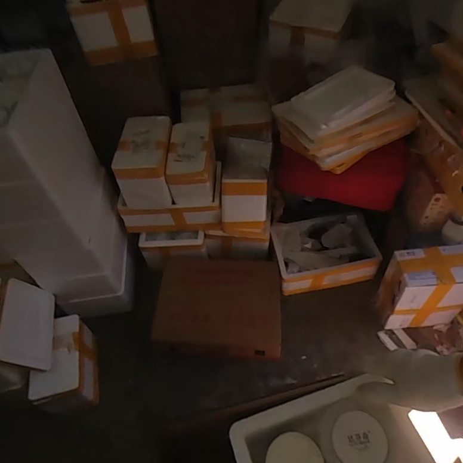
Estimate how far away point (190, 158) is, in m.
1.07
